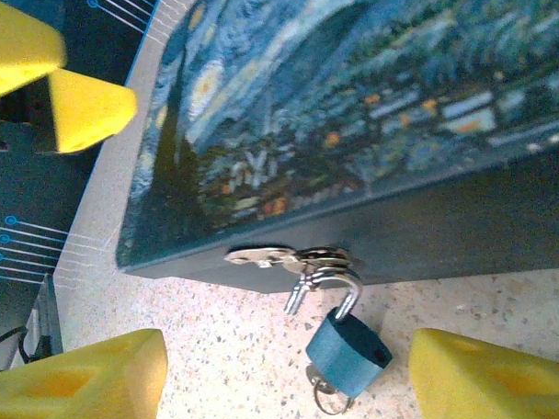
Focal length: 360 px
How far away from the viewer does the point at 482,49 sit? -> Roughly 5.0 cm
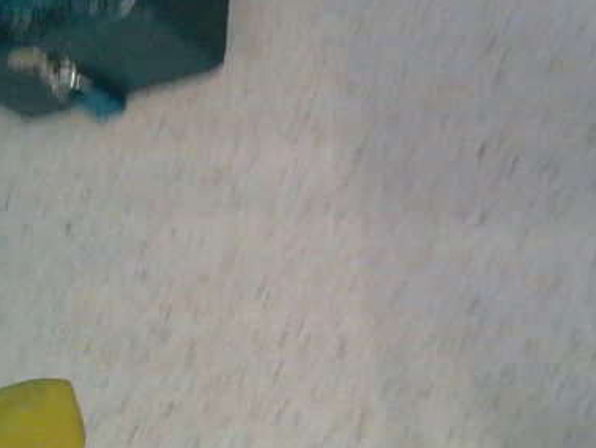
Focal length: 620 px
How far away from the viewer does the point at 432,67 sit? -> Roughly 29.5 cm
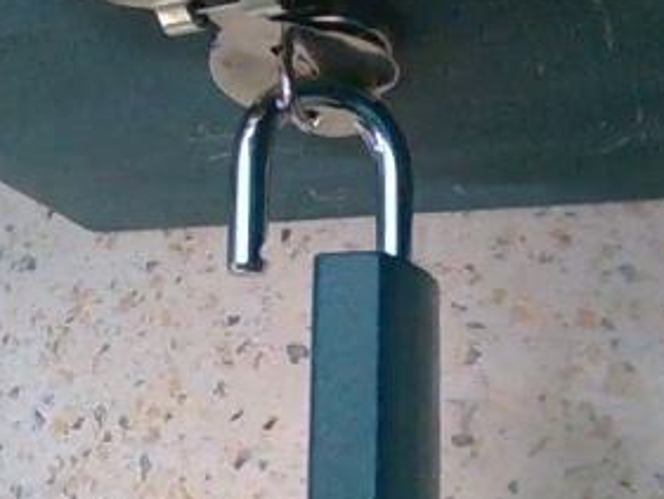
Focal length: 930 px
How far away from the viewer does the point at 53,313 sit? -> Roughly 17.7 cm
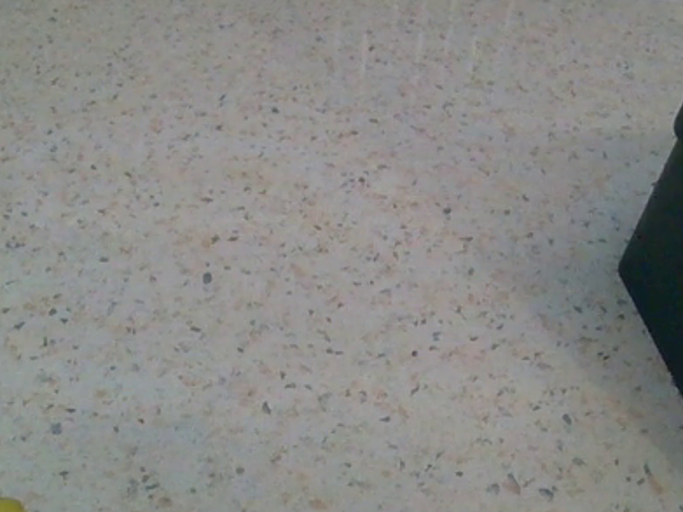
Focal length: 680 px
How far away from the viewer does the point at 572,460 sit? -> Roughly 19.1 cm
